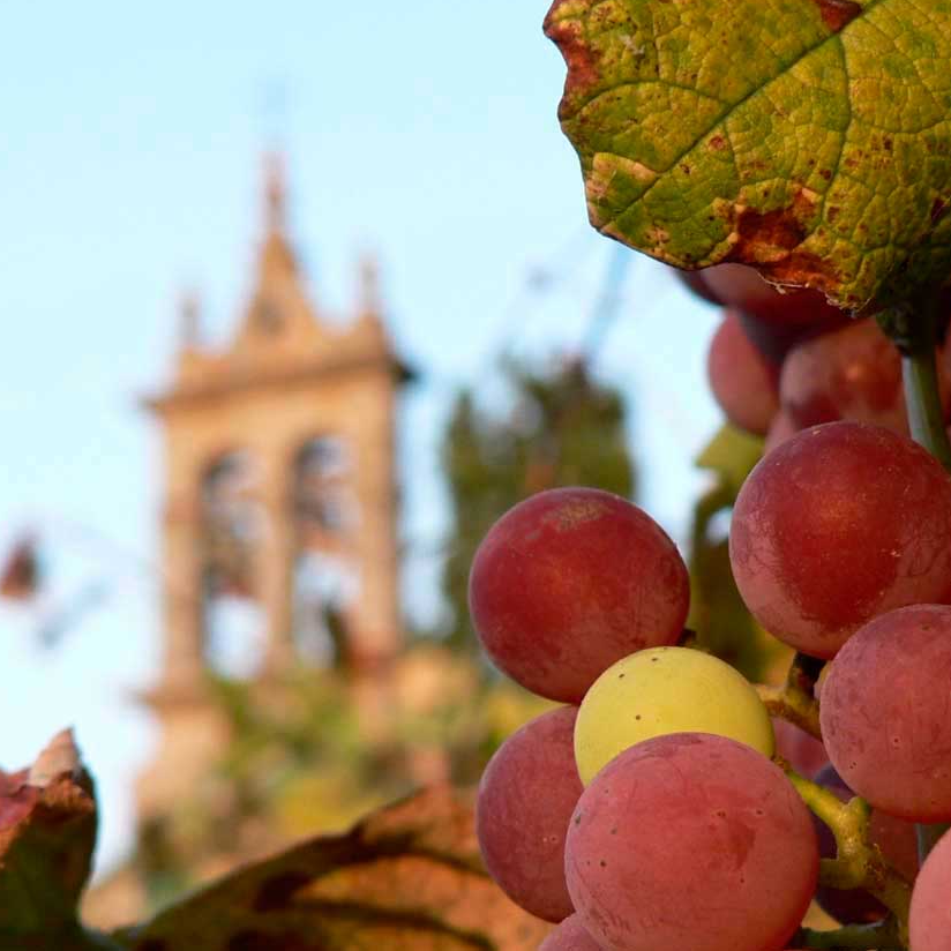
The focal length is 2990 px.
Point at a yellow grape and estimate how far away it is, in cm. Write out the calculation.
Pixel: (666, 706)
Edges: (576, 716), (756, 696)
Span in pixels = √((756 − 576)² + (716 − 696)²) = 181 px
Real span ≈ 1.5 cm
Depth = focal length × real span / span in pixels = 2990 × 1.5 / 181 = 24.8 cm
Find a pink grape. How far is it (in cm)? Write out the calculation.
Pixel: (845, 534)
Edges: (739, 588), (949, 478)
Span in pixels = √((949 − 739)² + (588 − 478)²) = 237 px
Real span ≈ 2.0 cm
Depth = focal length × real span / span in pixels = 2990 × 2.0 / 237 = 25.2 cm
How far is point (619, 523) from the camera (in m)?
0.270
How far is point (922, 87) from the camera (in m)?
0.247
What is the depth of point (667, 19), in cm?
24.3
